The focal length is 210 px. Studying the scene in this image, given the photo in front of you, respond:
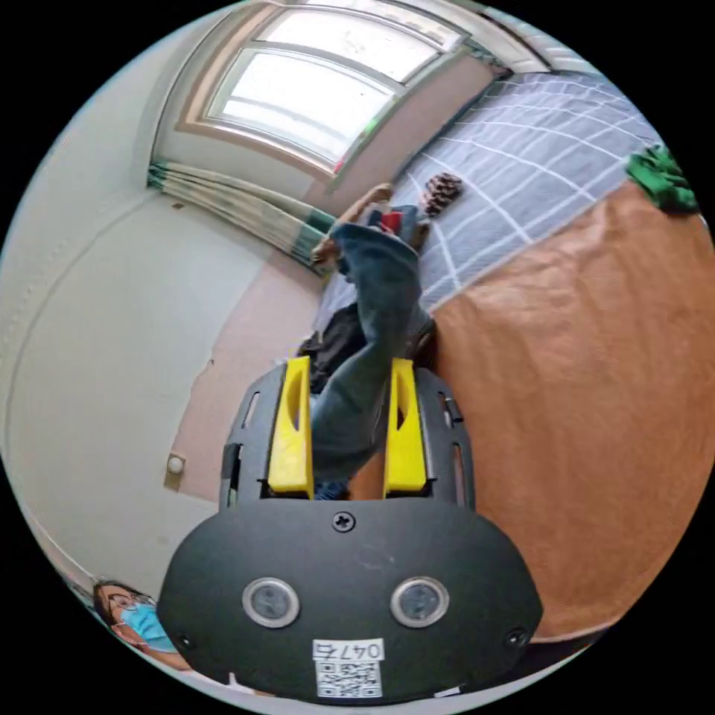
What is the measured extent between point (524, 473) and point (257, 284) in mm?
2793

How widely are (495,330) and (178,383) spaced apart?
2146 mm

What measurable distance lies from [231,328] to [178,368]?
2.198 ft

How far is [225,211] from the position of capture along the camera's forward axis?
6.950 ft

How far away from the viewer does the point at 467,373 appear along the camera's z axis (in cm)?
53.4

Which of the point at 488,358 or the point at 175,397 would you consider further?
the point at 175,397

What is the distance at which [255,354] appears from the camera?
1.964m

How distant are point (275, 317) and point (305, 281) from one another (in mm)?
840

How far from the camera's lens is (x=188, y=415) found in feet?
4.453

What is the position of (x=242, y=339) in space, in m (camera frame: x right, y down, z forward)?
(-1.200, -0.229, 1.930)

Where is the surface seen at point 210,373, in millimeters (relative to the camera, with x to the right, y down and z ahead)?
(-1360, 106, 1616)

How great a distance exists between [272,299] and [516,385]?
8.304 feet

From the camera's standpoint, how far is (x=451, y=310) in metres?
0.670

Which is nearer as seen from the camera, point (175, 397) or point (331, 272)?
point (175, 397)

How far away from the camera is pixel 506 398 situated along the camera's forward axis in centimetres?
41.3

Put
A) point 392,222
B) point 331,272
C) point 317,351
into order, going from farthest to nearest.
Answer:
point 331,272 → point 317,351 → point 392,222

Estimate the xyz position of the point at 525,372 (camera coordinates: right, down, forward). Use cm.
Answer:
(38.1, 2.5, 39.6)

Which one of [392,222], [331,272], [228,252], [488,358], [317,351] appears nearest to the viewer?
[488,358]

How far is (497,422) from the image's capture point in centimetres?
41.0

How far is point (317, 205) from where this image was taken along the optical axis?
2341 millimetres

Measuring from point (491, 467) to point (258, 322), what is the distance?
232.8 cm

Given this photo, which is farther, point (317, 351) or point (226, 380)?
point (226, 380)

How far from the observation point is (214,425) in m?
1.475
